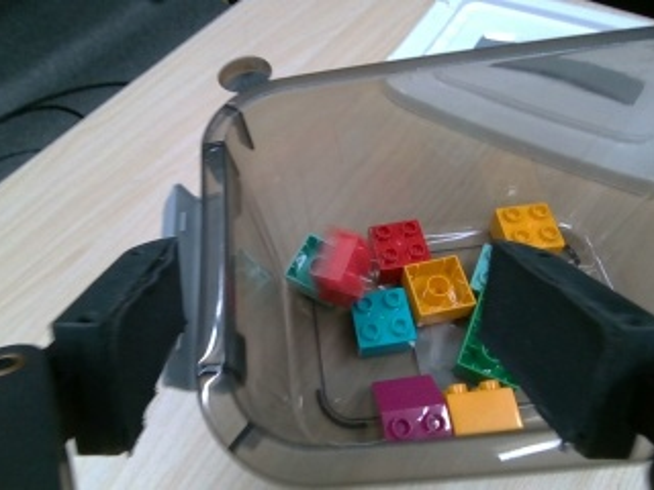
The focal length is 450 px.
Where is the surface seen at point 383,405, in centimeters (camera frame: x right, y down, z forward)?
(2.7, 7.8, 21.9)

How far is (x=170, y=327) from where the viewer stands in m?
0.09

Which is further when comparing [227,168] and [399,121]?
[399,121]

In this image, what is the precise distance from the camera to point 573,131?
242 millimetres

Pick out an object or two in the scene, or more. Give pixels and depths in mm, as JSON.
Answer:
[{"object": "blurred red brick", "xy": [342, 268], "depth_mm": 251}, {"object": "bin", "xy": [213, 205], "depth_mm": 172}]

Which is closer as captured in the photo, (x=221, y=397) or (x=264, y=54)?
(x=221, y=397)

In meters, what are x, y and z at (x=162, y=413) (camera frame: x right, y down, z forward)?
(-0.096, 0.099, 0.252)

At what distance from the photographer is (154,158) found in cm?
35.3

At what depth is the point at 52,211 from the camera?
0.33m

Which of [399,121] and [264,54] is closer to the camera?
[399,121]

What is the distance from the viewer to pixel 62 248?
312mm

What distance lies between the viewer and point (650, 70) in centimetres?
21.3

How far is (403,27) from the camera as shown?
41.9 cm

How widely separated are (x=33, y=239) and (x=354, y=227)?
240 millimetres

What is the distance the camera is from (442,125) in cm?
23.0

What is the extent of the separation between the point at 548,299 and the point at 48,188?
374 mm

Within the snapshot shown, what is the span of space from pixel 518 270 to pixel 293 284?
18.8 cm

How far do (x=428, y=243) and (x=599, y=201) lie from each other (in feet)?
0.40
